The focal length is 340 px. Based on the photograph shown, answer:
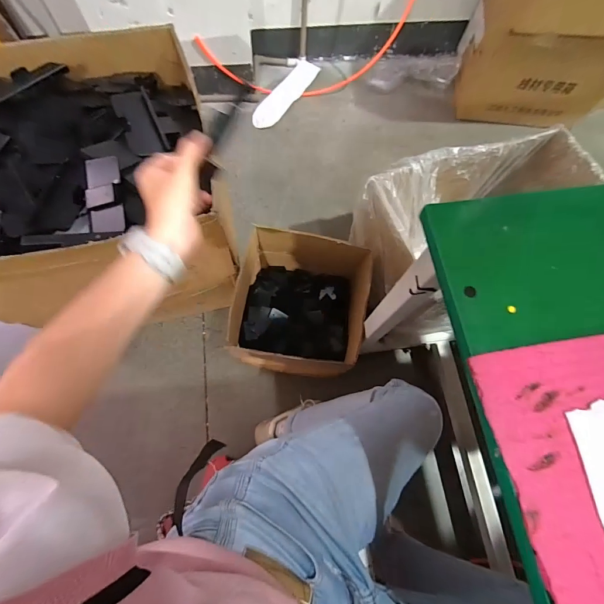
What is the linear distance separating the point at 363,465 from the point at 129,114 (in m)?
0.80

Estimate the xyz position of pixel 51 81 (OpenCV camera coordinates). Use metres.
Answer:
(-0.527, -0.465, 0.721)

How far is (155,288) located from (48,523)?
21.2cm

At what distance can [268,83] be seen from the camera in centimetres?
139.3

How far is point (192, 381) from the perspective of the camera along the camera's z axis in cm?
104.2

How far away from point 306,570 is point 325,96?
4.958 feet

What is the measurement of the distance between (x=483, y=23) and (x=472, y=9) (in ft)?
0.39

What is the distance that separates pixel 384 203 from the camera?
31.89 inches

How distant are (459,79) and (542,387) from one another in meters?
1.55

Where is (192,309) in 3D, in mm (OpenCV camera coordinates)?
(-339, 23, 1064)

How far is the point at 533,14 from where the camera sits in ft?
3.38

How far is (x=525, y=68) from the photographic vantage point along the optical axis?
122.1 cm

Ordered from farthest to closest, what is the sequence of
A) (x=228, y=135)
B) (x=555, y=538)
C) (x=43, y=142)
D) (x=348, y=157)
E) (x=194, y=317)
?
(x=348, y=157), (x=228, y=135), (x=194, y=317), (x=43, y=142), (x=555, y=538)

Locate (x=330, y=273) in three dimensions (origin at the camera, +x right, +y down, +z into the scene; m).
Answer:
(0.094, -0.096, 1.140)

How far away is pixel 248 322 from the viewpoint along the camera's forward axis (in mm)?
981

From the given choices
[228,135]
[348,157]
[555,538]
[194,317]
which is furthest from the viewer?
[348,157]

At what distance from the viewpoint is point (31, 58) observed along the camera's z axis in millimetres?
768

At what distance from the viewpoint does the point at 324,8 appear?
128.5cm

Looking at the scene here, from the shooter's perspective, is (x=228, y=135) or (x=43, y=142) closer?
(x=43, y=142)

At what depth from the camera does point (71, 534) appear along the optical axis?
6.90 inches

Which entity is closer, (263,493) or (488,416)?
(488,416)

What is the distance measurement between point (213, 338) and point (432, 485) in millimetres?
794

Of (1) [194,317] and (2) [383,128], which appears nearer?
(1) [194,317]
